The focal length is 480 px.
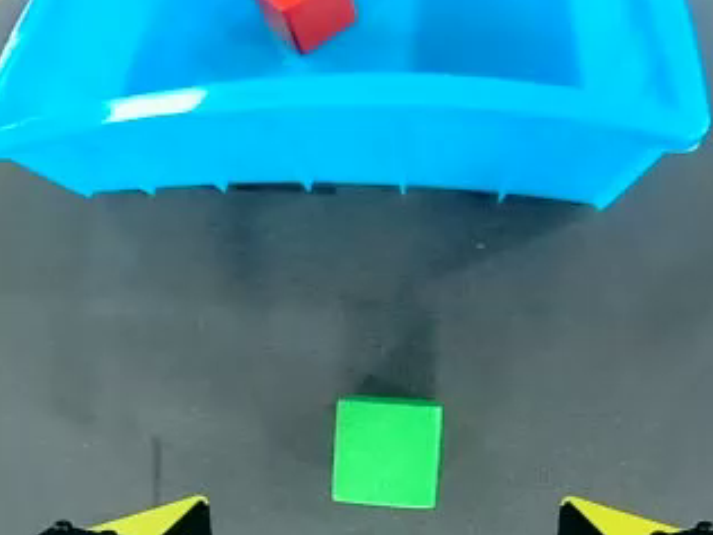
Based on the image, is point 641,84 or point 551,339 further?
point 551,339

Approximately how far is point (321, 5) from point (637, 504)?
220mm

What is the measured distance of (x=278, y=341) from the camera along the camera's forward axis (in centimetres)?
16.6

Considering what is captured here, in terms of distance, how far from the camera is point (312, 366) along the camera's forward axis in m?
0.162

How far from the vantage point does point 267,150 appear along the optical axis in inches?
5.59

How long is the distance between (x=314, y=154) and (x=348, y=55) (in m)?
0.067

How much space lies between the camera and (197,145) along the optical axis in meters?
0.138

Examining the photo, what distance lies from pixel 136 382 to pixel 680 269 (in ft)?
0.699

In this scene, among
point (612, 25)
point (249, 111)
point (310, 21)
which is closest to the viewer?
point (249, 111)

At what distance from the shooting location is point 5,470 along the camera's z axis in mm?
171

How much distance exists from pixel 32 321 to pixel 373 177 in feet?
0.545

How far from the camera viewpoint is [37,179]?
199 millimetres

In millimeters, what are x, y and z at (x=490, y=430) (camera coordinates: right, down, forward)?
(44, 53, 147)

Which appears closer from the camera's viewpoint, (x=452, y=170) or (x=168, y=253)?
(x=452, y=170)

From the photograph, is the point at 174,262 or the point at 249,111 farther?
the point at 174,262

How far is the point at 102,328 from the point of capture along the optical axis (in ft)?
0.585

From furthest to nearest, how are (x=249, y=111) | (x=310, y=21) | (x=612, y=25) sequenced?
(x=310, y=21) > (x=612, y=25) > (x=249, y=111)

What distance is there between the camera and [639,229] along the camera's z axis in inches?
6.08

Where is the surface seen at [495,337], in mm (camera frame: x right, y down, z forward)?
(46, 23, 154)

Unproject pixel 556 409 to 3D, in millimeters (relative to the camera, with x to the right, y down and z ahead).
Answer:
(67, 47, 145)

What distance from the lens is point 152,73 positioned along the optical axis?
0.199 metres

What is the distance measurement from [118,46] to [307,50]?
0.096 m
